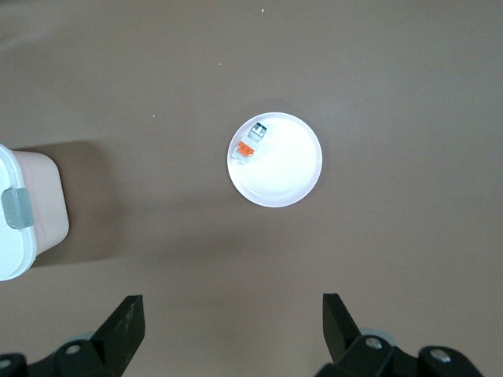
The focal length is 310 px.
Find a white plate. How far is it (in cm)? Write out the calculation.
Position in the image: (281, 172)
Edge pixels: (227, 159), (321, 159)
Size in pixels = 321 − 227 = 94 px
True size ≈ 18.4 cm
Distance from the camera = focal length × true size / size in pixels = 310 × 18.4 / 94 = 60.7 cm
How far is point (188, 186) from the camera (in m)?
0.624
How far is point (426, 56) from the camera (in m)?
0.567
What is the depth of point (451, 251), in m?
0.609
